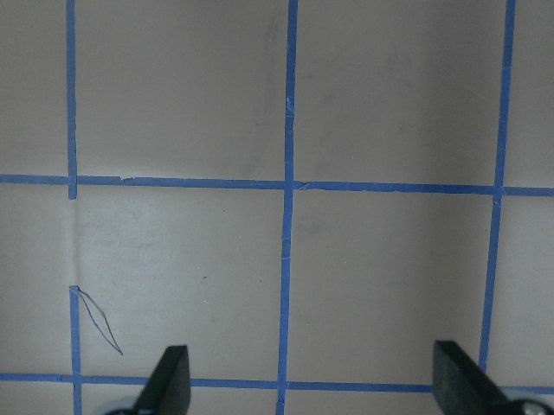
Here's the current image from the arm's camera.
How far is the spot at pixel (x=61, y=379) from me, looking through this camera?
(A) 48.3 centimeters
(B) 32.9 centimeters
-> (A) 48.3 centimeters
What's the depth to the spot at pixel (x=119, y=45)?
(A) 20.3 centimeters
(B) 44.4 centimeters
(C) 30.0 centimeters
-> (B) 44.4 centimeters
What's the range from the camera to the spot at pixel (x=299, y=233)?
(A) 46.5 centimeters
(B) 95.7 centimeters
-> (A) 46.5 centimeters
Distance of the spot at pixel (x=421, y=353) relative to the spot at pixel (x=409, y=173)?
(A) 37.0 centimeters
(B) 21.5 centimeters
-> (B) 21.5 centimeters
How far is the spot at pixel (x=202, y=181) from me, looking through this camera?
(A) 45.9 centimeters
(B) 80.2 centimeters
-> (A) 45.9 centimeters
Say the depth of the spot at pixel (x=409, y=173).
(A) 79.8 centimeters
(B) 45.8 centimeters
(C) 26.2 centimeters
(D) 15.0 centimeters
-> (B) 45.8 centimeters
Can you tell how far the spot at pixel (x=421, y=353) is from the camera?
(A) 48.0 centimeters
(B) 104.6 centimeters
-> (A) 48.0 centimeters
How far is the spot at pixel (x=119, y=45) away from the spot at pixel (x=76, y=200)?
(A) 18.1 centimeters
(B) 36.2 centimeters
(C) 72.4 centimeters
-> (A) 18.1 centimeters
